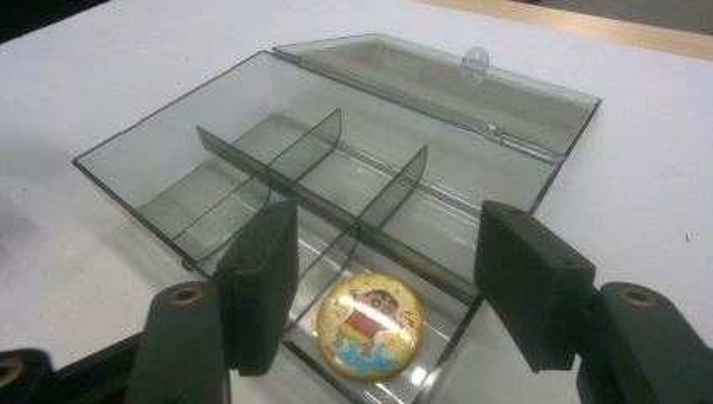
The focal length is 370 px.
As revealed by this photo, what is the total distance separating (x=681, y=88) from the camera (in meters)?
0.25

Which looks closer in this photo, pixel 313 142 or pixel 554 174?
pixel 554 174

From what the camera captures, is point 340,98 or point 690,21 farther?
point 690,21

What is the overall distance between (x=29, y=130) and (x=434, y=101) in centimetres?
29.3

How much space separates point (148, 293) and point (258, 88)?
13.7 cm

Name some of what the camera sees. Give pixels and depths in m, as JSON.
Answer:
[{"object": "box", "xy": [254, 160], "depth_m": 0.189}]

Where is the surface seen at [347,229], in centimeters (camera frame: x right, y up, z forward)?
(-0.4, -1.3, 16.4)

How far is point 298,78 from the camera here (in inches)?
8.78

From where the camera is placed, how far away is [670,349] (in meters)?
0.05

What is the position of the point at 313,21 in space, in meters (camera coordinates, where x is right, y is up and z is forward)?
(-0.041, 0.176, 0.355)

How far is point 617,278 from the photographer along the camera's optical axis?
0.16 metres

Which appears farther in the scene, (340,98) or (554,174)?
(340,98)

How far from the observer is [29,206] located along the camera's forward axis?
0.21m

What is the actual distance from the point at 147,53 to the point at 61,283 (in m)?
0.24

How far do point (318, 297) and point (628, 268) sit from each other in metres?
0.14

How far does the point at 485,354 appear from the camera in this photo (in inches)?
5.75

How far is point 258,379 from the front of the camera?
5.70 inches

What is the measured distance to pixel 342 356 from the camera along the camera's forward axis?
14.0 cm
